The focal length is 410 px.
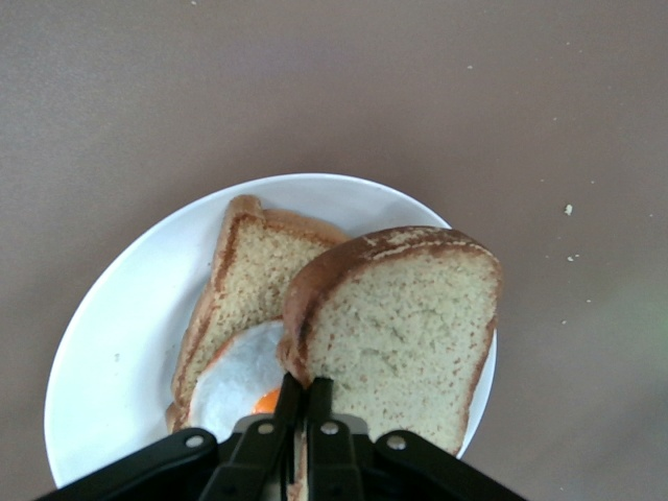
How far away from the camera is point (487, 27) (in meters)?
0.221

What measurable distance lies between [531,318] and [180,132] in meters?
0.253

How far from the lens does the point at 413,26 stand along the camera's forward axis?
0.207 metres

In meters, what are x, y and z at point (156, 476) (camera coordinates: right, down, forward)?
(-0.043, 0.054, 0.096)

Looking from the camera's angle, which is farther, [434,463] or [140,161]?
[140,161]

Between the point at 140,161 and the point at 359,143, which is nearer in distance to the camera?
the point at 140,161

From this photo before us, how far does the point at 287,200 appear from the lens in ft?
0.563

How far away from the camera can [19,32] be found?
155 millimetres

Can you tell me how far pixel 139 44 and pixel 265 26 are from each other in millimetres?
55

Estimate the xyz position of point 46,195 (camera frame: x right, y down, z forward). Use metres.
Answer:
(-0.123, -0.024, 0.169)

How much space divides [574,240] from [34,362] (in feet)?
1.063

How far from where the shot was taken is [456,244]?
0.154 m

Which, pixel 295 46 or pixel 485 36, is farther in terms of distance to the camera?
pixel 485 36

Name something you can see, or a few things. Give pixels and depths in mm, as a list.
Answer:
- plate (125,325): 165 mm
- top slice (402,334): 158 mm
- egg slice (237,378): 175 mm

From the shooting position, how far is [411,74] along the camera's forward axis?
0.697ft

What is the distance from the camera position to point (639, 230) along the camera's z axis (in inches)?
11.83

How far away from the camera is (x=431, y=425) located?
178mm

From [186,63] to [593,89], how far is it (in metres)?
0.244
